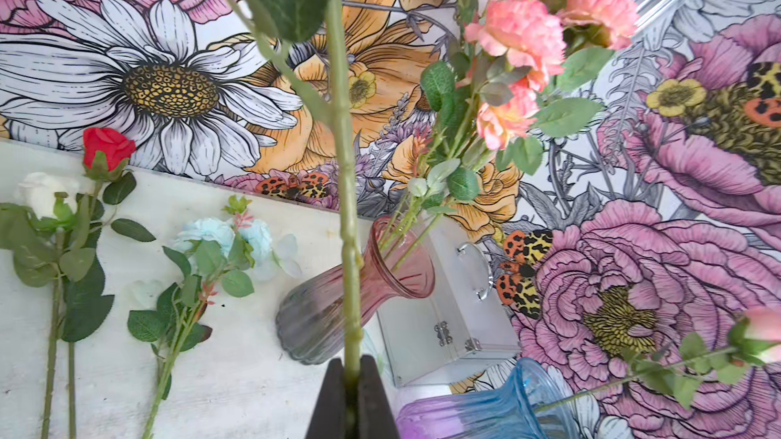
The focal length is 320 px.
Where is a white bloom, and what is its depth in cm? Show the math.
Pixel: (38, 189)
Endpoints: (44, 217), (51, 175)
Size in the image = sqrt((51 - 44)^2 + (217 - 175)^2) = 43 px
Actual size ≈ 4.2 cm
Distance = focal length * actual size / size in the image = 320 * 4.2 / 43 = 31.3 cm
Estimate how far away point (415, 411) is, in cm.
47.2
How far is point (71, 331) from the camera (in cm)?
30.6
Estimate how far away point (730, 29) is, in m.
0.479
